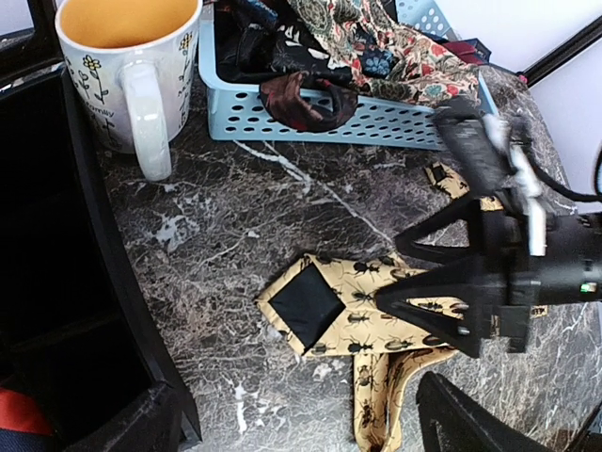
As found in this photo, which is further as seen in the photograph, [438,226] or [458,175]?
[458,175]

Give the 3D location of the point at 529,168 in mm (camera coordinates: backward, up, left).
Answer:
(-135, 31, -123)

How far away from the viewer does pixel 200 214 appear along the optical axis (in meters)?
0.242

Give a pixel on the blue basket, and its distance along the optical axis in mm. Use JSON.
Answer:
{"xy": [376, 119], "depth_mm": 254}

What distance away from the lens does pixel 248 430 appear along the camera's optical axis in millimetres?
208

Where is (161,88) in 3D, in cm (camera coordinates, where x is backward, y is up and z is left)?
(-17.0, 8.2, 7.8)

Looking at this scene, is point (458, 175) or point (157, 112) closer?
point (157, 112)

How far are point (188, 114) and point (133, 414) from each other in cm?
23.8

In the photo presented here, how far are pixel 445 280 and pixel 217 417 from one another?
0.182 metres

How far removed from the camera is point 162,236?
0.747ft

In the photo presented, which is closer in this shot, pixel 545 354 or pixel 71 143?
pixel 71 143

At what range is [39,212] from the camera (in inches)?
6.17

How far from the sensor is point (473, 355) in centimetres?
16.5

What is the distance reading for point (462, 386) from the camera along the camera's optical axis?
277 millimetres

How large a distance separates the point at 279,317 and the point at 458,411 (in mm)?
177

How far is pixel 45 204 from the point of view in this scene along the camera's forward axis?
0.519 ft

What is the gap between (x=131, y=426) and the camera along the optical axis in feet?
0.204

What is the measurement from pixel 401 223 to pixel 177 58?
24.0 centimetres
